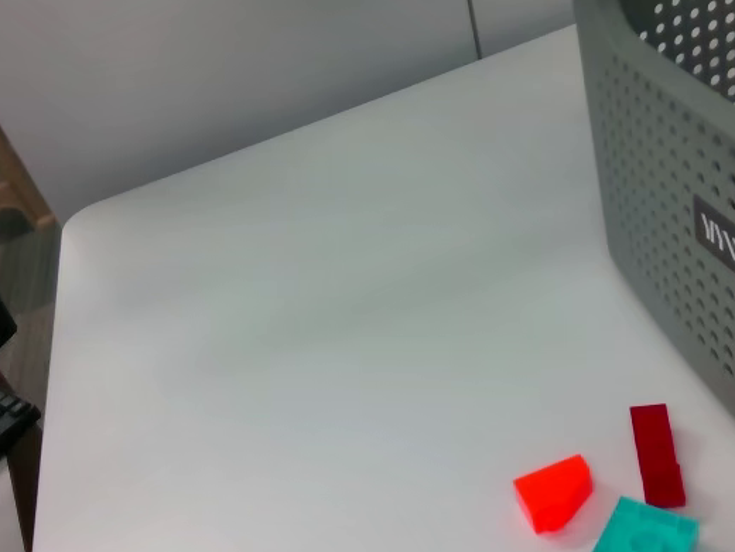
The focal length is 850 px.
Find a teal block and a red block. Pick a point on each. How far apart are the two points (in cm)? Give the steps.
Teal block: pixel (645, 548), depth ≈ 33.4 cm
Red block: pixel (553, 491), depth ≈ 35.8 cm
Difference in the image plane ≈ 3.4 cm
Depth difference = 35.8 - 33.4 = 2.4 cm
Distance = sqrt(difference in the image plane^2 + depth difference^2) = sqrt(3.4^2 + 2.4^2) = 4.2 cm
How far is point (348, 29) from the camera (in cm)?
69.6
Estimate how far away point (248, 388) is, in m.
0.480
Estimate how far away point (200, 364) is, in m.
0.508
